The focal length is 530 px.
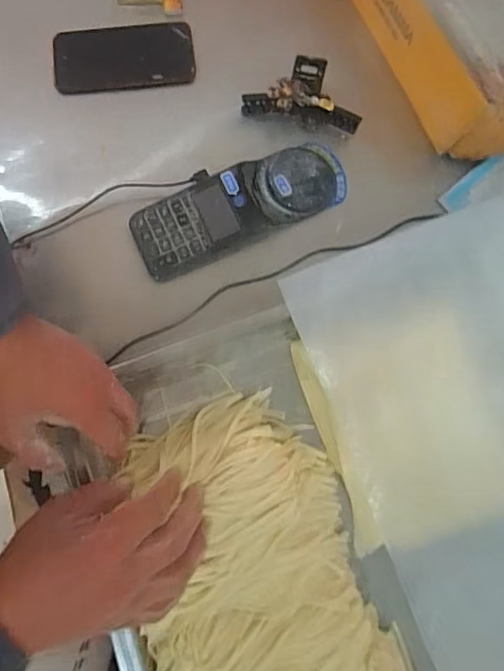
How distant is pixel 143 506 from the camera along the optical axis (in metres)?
0.393

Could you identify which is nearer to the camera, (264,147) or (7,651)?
(7,651)

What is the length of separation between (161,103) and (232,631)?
1.625 ft

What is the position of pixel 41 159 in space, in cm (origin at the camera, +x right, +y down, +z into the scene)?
(-22.6, -19.0, 51.1)

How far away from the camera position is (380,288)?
50.8cm

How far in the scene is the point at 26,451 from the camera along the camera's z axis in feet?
1.226

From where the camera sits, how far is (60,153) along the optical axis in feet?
1.699

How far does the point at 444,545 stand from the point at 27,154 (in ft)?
1.780

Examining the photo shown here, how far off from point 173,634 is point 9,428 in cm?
22.8

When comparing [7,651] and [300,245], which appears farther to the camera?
[300,245]

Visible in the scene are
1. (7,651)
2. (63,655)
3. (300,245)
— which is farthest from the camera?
(63,655)

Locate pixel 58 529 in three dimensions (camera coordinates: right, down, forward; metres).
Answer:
(-0.133, 0.121, 0.380)

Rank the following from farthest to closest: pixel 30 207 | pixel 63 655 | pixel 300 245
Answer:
pixel 63 655 → pixel 300 245 → pixel 30 207

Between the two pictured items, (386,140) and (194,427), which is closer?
(194,427)

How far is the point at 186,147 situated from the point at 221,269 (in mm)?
141

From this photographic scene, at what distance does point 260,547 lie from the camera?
0.493m

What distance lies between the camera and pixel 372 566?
0.547 m

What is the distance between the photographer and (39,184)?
19.95 inches

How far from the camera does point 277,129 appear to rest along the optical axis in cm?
55.2

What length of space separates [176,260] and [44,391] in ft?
0.643

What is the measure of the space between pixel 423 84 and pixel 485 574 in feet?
1.498

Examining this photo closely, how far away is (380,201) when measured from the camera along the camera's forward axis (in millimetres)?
567

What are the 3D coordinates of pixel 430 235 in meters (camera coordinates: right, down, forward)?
(0.161, -0.102, 0.510)
